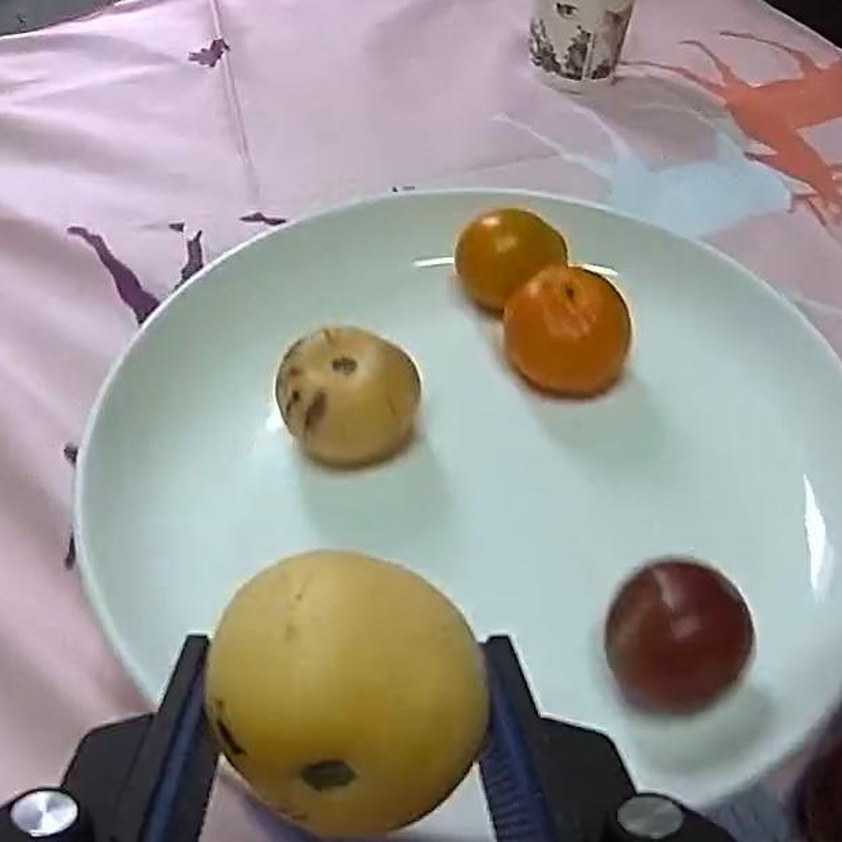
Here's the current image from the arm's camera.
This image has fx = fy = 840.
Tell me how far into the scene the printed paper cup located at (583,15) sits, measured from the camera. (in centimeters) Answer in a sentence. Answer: The z-distance from the camera to the printed paper cup located at (583,15) is 42.0 centimeters.
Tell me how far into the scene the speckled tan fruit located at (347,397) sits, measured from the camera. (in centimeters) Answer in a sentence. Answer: The z-distance from the camera to the speckled tan fruit located at (347,397) is 25.9 centimeters.
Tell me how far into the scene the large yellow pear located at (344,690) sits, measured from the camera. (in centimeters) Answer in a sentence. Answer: The z-distance from the camera to the large yellow pear located at (344,690) is 9.3 centimeters.
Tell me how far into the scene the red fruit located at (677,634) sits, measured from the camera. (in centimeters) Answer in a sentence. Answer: The z-distance from the camera to the red fruit located at (677,634) is 19.2 centimeters.
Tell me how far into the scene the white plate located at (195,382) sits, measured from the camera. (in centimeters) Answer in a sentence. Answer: The z-distance from the camera to the white plate located at (195,382) is 29.0 centimeters.
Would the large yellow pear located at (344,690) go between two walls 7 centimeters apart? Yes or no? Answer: yes
